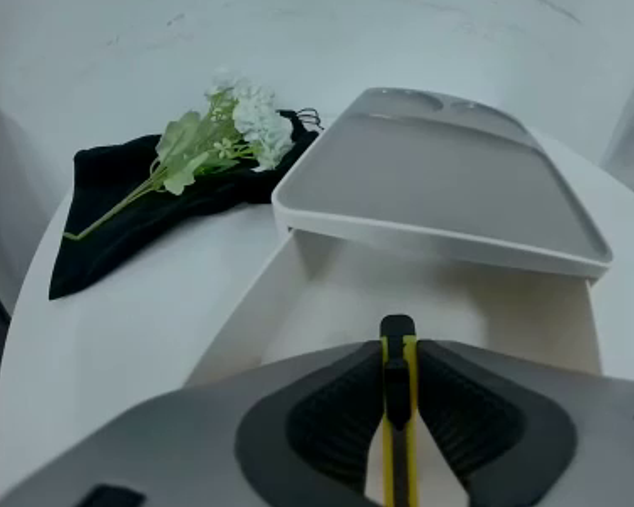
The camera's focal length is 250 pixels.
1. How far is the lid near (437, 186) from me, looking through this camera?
About 14 cm.
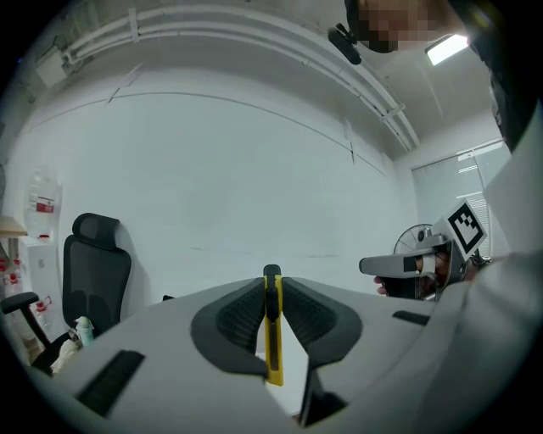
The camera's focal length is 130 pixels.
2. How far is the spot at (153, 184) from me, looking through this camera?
About 57 cm.
